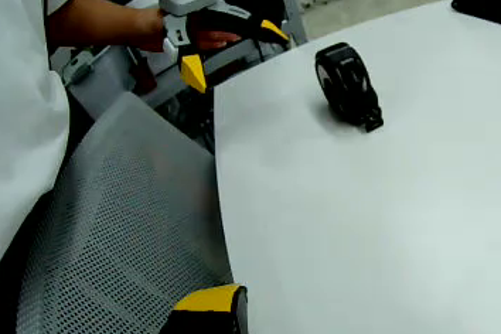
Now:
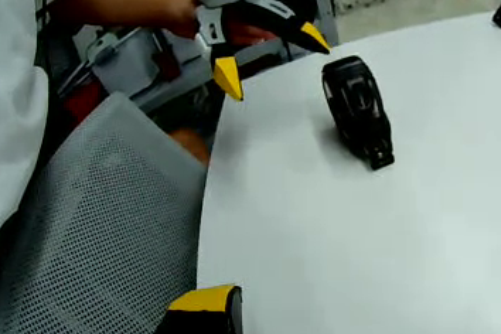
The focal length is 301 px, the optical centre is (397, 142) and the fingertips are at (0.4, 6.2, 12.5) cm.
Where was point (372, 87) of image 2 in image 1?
[361, 65]
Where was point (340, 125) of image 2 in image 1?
[334, 101]
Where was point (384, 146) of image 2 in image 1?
[374, 113]
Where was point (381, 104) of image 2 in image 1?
[368, 79]
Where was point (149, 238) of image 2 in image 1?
[171, 223]
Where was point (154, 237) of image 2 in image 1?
[176, 221]
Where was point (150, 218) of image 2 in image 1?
[170, 204]
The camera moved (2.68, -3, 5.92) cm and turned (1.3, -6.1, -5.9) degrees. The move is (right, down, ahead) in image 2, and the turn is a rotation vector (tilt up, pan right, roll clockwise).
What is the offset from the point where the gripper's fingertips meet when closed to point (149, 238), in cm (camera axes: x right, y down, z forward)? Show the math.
Same point in image 1: (171, 223)
Lens distortion: too large to triangulate
Depth by eye ~ 20.0 cm
Right of the camera ~ -23.3 cm
Down from the camera ~ 9.1 cm
Offset = (right, down, depth) - fingertips = (-23.3, 9.1, 20.0) - (0.4, 6.2, 12.5) = (-23.7, 2.9, 7.5) cm
Is that point where the fingertips would close? no
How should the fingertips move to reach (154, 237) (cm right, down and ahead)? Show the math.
Same point in image 1: (176, 221)
Lens distortion: too large to triangulate
Depth by eye ~ 20.8 cm
Right of the camera ~ -23.2 cm
Down from the camera ~ 9.1 cm
Offset = (right, down, depth) - fingertips = (-23.2, 9.1, 20.8) - (0.4, 6.2, 12.5) = (-23.6, 2.9, 8.3) cm
Is that point where the fingertips would close? no
